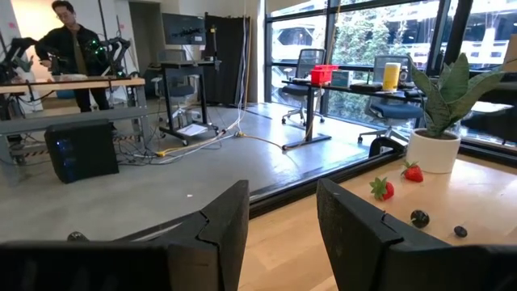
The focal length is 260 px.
Should a rope on the strawberry at (383, 189) be pulled leftwards to centre it in the frame? -> Yes
If something struck the strawberry at (383, 189) on its right as seen in the photo, would the strawberry at (383, 189) move toward the middle or the edge of the frame? -> The middle
